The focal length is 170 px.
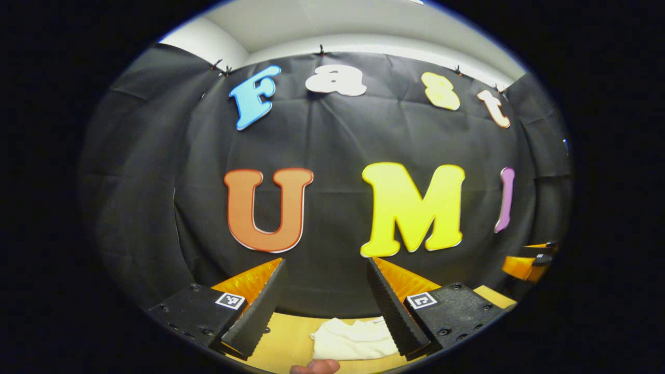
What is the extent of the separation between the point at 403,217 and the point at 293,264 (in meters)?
0.365

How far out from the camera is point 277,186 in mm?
494

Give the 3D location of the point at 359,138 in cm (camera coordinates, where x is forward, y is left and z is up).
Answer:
(47.5, -8.3, 17.8)

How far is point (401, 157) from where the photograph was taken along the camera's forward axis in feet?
1.492

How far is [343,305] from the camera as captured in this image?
1.435ft

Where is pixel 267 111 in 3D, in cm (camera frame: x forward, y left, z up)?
(50.7, 23.1, 32.6)

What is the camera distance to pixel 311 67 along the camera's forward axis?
19.45 inches

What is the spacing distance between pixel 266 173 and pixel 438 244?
0.608 metres

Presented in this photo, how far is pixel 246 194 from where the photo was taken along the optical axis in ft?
1.610

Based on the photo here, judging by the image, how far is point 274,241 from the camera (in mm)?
473

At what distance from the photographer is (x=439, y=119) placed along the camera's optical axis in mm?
452

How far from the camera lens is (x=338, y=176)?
1.566 feet

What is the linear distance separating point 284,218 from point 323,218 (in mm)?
119

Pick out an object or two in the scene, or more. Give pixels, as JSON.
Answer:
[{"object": "white garment", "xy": [355, 338]}, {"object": "wooden table", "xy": [283, 339]}]

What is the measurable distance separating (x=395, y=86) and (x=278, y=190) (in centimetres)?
59.4
